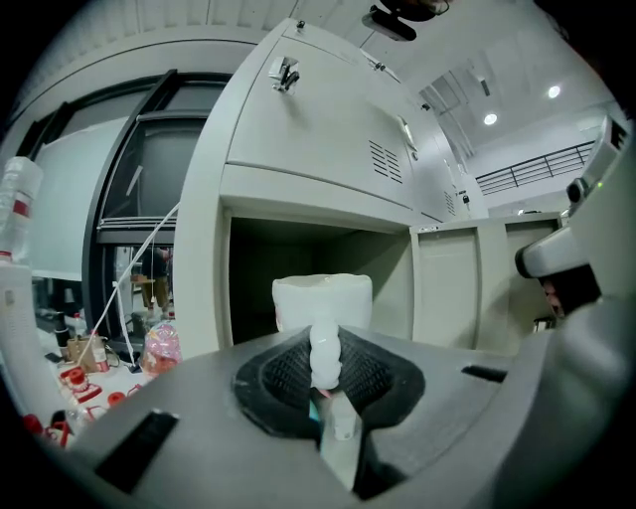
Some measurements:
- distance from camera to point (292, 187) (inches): 5.0
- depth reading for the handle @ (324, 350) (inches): 3.8
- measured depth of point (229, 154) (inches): 4.1
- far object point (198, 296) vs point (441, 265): point (441, 265)
